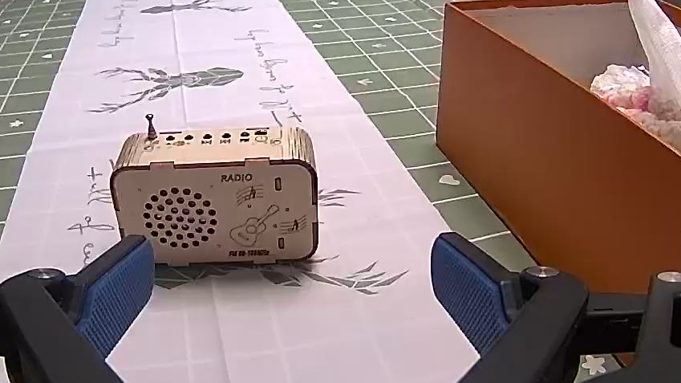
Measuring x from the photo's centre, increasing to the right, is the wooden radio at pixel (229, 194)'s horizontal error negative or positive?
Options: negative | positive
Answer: negative
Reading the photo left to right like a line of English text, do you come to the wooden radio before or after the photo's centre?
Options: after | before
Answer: before
